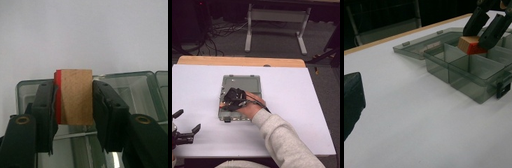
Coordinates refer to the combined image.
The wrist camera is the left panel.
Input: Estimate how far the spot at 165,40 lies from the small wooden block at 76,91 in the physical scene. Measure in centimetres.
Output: Approx. 20.7 centimetres
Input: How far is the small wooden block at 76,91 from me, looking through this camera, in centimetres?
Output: Approx. 8.8 centimetres
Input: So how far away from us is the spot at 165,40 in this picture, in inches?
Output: Approx. 9.7 inches
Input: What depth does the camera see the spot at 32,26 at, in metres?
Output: Approx. 0.197 metres
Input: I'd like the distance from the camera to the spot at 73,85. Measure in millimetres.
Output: Approx. 88 millimetres
